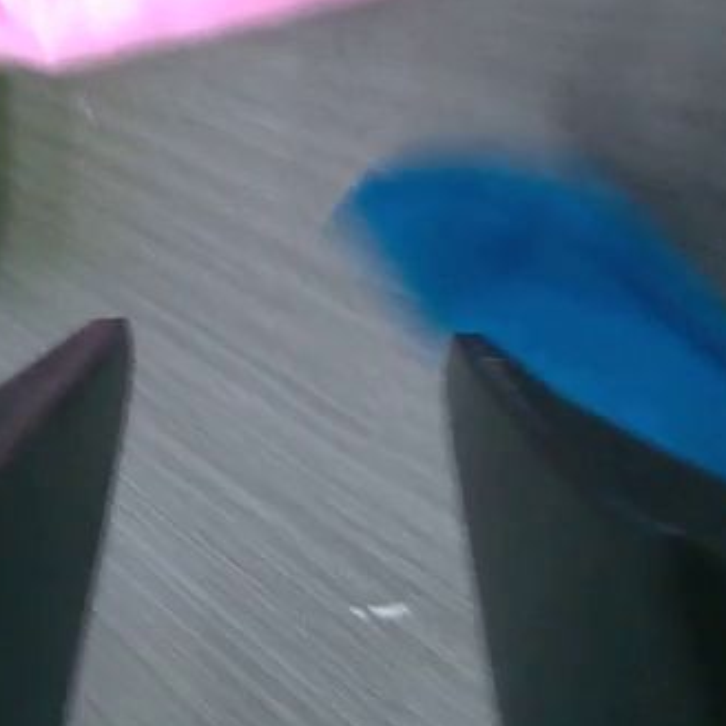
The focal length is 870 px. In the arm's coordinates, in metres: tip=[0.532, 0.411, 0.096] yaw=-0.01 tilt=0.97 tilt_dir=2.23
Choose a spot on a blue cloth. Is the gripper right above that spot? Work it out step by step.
Blue cloth: pixel (521, 255)
Spot straight below the gripper: (423, 300)
Error right in the picture ≈ 0.019 m
Error up in the picture ≈ 0.011 m
Picture right, in the arm's axes = (cos(yaw), sin(yaw)) = (cos(-0.01), sin(-0.01)) = (1.000, -0.010)
Picture up, in the arm's axes = (-sin(yaw), cos(yaw)) = (0.010, 1.000)
Move = error right × picture right + error up × picture up = 0.019 × (1.000, -0.010) + 0.011 × (0.010, 1.000) = (0.019, 0.011) m
Target = tip + move = (0.532, 0.411) + (0.019, 0.011) = (0.551, 0.422) m
Distance to move = √(0.019² + 0.011²) = 0.022 m
Lined up (within 0.02 m)? 0.022 ≥ 0.02, so no
